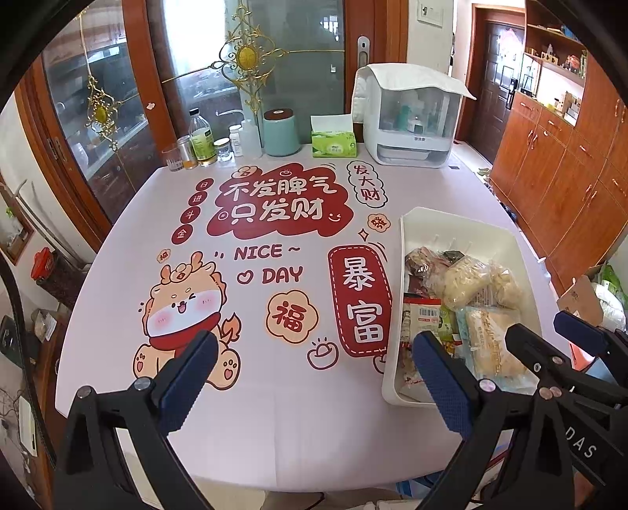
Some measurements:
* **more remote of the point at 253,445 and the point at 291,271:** The point at 291,271.
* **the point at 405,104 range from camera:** 483 millimetres.
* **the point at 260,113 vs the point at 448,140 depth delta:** 119 millimetres.
